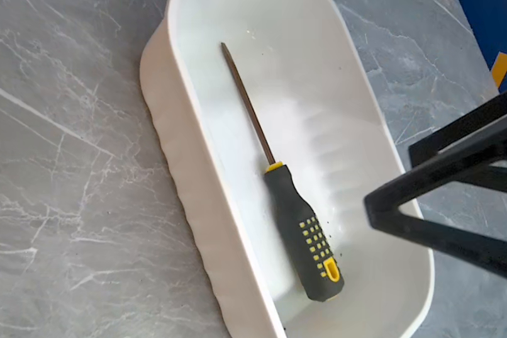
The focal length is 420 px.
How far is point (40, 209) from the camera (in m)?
0.230
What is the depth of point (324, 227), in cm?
34.4
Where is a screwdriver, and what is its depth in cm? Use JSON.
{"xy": [299, 229], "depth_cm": 30.0}
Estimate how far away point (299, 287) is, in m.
0.312
